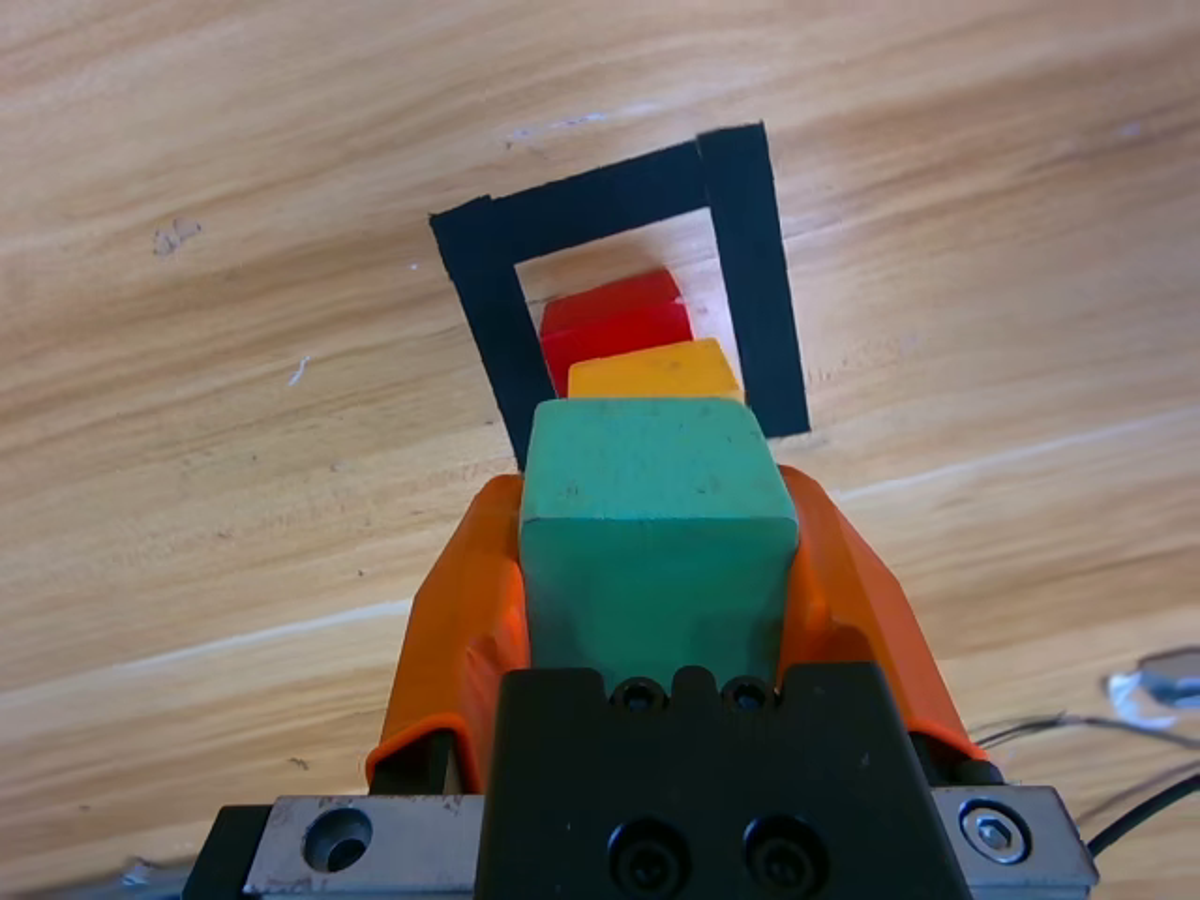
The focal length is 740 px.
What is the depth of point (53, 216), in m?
0.220
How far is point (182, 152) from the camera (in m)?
0.213
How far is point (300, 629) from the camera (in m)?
0.289
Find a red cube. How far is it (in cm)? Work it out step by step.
Location: (610, 315)
Edge pixels: (542, 353), (685, 307)
Span in the image = sqrt((685 - 542)**2 + (353 - 307)**2) = 150 px
Real span ~ 4.0 cm
Depth = focal length * real span / span in the image = 740 * 4.0 / 150 = 19.7 cm
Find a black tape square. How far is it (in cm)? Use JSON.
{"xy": [750, 246], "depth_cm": 22.8}
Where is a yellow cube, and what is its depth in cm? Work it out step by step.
Location: (655, 372)
Edge pixels: (571, 366), (732, 370)
Span in the image = sqrt((732 - 571)**2 + (370 - 366)**2) = 161 px
Real span ~ 4.0 cm
Depth = focal length * real span / span in the image = 740 * 4.0 / 161 = 18.4 cm
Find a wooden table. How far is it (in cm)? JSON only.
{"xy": [227, 282], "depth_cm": 23.0}
